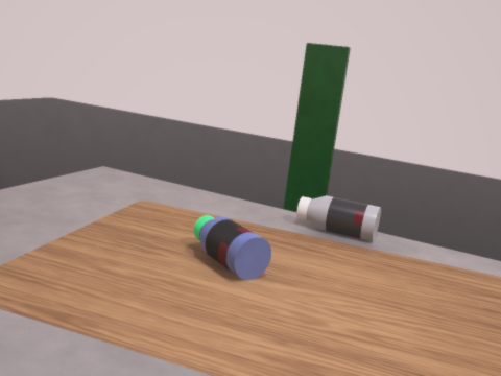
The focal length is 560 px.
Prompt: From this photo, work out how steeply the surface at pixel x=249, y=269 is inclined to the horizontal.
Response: About 90 degrees.

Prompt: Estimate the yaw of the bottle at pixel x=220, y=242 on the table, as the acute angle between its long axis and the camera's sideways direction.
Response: About 54 degrees.

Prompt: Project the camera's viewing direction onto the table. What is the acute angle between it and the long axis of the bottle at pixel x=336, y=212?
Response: About 70 degrees.

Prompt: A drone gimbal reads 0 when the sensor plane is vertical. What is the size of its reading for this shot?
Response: About 14 degrees.

